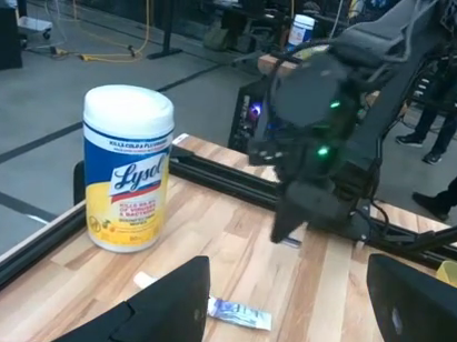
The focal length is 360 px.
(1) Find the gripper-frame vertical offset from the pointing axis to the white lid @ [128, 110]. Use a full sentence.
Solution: Viewed through the wrist-mounted camera, the white lid @ [128, 110] is displaced vertically from the gripper's boresight by 1.2 cm up.
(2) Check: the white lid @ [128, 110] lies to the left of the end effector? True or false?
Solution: True
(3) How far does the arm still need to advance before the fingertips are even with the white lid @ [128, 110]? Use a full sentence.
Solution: The gripper's remaining advance to be level with the white lid @ [128, 110] is 33.1 cm.
